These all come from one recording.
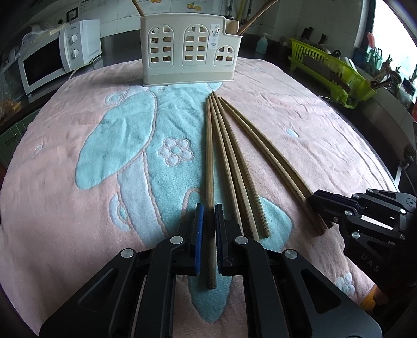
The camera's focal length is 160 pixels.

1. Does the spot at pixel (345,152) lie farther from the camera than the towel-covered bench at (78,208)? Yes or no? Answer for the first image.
Yes
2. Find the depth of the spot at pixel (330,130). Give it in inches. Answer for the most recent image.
The camera is 10.0 in from the spot at pixel (330,130).
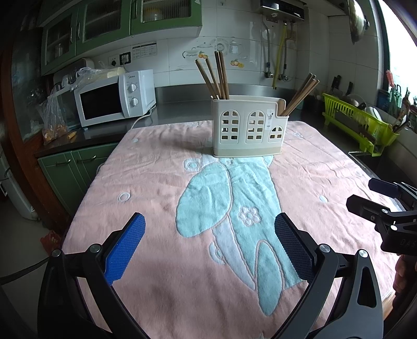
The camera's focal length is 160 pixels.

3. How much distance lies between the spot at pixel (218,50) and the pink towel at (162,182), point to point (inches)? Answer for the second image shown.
That's roughly 40.2 in.
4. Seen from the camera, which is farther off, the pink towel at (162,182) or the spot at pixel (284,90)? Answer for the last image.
The spot at pixel (284,90) lies farther out.
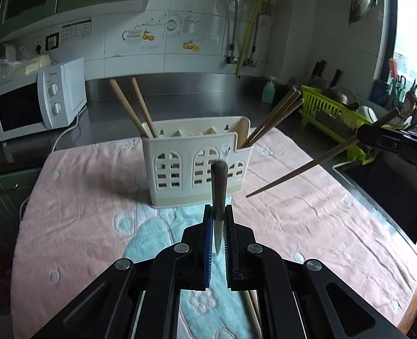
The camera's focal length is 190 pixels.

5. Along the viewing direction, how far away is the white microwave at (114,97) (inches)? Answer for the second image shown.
It's 25.9 in away.
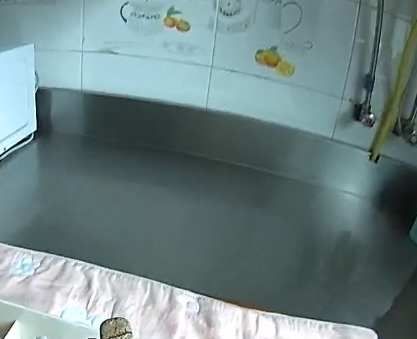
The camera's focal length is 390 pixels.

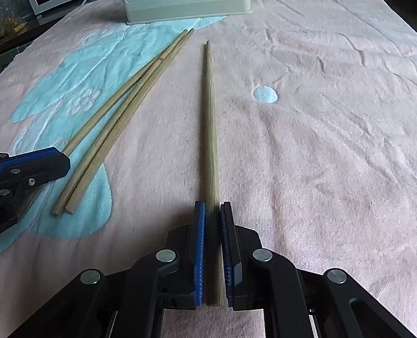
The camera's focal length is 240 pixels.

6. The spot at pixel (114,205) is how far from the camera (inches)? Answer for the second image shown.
Looks like 10.3 in.
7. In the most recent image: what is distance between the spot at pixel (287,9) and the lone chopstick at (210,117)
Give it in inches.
roughly 9.5 in
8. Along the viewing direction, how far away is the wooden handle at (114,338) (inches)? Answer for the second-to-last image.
That's 4.4 in.
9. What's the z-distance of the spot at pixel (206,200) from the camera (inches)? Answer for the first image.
Close to 5.3 in.
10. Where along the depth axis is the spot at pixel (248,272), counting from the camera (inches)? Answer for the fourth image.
Roughly 23.6 in from the viewpoint.
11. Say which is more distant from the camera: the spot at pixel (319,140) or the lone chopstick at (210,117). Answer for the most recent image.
The lone chopstick at (210,117), it's more distant.
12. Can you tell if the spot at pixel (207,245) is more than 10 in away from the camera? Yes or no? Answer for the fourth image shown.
Yes
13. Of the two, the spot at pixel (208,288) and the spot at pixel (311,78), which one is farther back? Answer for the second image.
The spot at pixel (311,78) is the farther one.
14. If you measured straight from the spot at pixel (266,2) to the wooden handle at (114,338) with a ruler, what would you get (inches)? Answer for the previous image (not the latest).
Close to 35.1 in.
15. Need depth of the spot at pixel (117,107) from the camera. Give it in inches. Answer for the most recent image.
7.6 in.
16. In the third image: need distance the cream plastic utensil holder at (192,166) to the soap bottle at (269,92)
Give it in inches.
Straight line: 36.0 in.
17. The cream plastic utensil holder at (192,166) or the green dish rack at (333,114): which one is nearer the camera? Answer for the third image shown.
the cream plastic utensil holder
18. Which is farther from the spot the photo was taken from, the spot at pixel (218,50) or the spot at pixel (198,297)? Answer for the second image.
The more distant is the spot at pixel (218,50).
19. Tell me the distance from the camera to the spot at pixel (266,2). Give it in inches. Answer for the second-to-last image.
Around 33.8 in.
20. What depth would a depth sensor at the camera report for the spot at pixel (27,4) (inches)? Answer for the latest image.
Roughly 28.4 in from the viewpoint.
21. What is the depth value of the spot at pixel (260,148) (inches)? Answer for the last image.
Around 6.0 in.
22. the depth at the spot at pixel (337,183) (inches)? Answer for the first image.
Somewhere near 6.5 in.
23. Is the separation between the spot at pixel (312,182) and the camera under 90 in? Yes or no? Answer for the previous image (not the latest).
Yes
